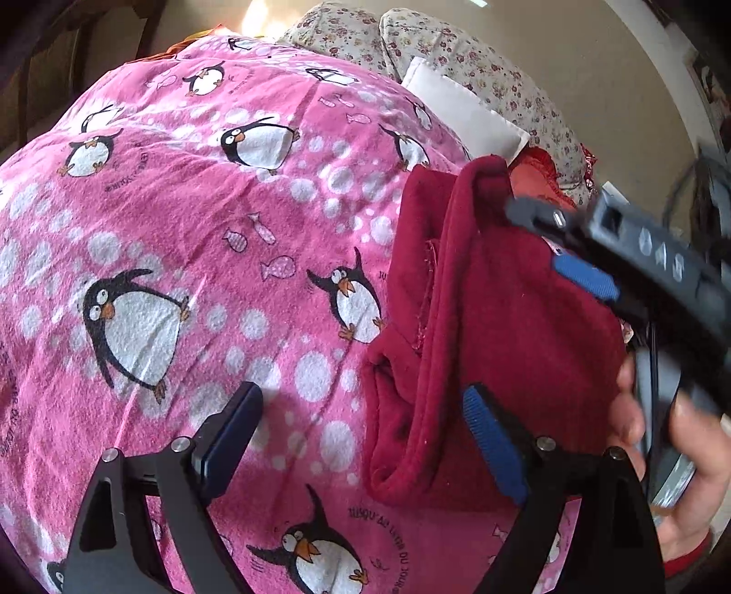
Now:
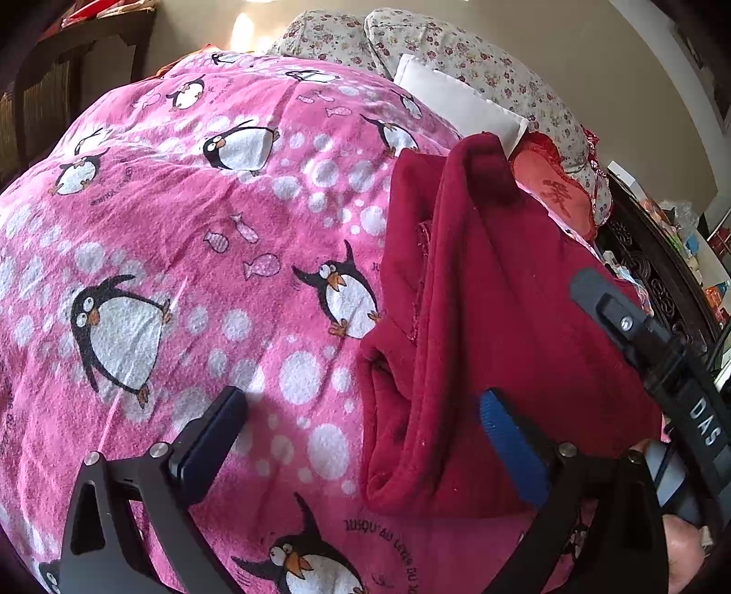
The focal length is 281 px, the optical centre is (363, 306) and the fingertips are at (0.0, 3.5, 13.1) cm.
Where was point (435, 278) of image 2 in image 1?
[441, 295]
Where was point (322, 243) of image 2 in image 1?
[334, 249]
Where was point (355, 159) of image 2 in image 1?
[370, 169]
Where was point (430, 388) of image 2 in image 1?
[432, 392]
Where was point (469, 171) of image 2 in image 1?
[476, 192]
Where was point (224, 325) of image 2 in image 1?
[242, 323]
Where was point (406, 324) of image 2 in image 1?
[410, 334]
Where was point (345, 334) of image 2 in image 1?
[352, 338]
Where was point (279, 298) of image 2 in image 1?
[294, 300]
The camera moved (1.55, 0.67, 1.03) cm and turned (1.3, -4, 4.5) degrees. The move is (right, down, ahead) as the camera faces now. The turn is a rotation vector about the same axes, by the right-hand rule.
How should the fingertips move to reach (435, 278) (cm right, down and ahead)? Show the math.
In image 1: (441, 295)
Lens distortion: small
With the camera's turn undone = (441, 295) rotated by (-1.3, 4, -4.5) degrees = (462, 294)
Parallax in x = 462 - 435 = 27 px
Pixels from centre = 462 - 363 = 99 px
Depth = (focal length * move right - pixels from centre * move ahead) / parallax = (281 * 1.55 - 99 * 1.03) / 27 = (435.55 - 101.97) / 27 = 333.58 / 27 = 12.4 cm
Right of the camera = (x - centre x) * depth / focal length = (435 - 363) * 12.4 / 281 = 3.2 cm
Down from the camera = (y - centre y) * depth / focal length = (278 - 306) * 12.4 / 281 = -1.2 cm
Offset = (right, down, depth) - fingertips = (3.2, -1.2, 12.4) - (0.0, 3.5, 13.1) = (3.2, -4.7, -0.7) cm
Would the fingertips close on that exact spot? no
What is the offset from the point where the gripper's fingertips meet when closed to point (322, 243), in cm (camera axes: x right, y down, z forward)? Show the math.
In image 1: (334, 249)
Lens distortion: small
With the camera's turn undone = (334, 249) rotated by (-1.3, 4, -4.5) degrees = (350, 258)
Parallax in x = 350 - 322 = 28 px
Pixels from centre = 350 - 363 = -13 px
Depth = (focal length * move right - pixels from centre * move ahead) / parallax = (281 * 1.55 - (-13) * 1.03) / 28 = (435.55 - (-13.39)) / 28 = 448.94 / 28 = 16.0 cm
Right of the camera = (x - centre x) * depth / focal length = (322 - 363) * 16.0 / 281 = -2.3 cm
Down from the camera = (y - centre y) * depth / focal length = (243 - 306) * 16.0 / 281 = -3.6 cm
Offset = (right, down, depth) - fingertips = (-2.3, -3.6, 16.0) - (0.0, 3.5, 13.1) = (-2.3, -7.1, 2.9) cm
Would the fingertips close on that exact spot? no
